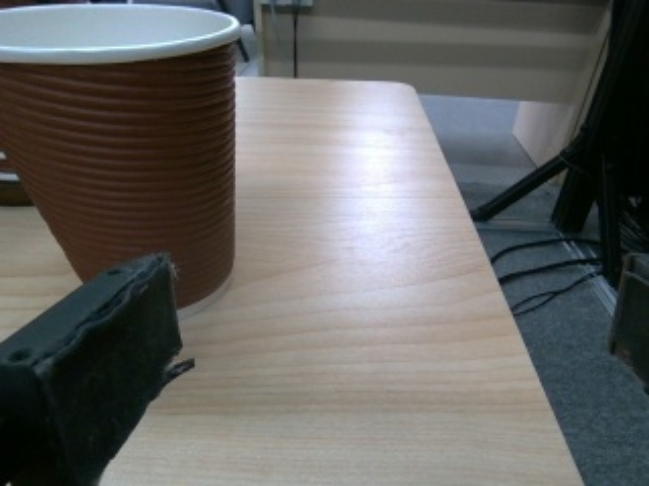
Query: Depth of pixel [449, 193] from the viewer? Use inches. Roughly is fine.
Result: approximately 11 in
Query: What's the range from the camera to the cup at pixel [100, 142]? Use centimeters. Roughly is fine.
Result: approximately 13 cm
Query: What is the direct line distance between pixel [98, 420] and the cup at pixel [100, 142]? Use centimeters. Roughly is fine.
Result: approximately 9 cm
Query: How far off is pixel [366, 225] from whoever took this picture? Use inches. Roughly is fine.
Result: approximately 10 in
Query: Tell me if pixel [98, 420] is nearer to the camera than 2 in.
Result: no
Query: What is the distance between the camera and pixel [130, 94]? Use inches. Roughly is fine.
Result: approximately 5 in
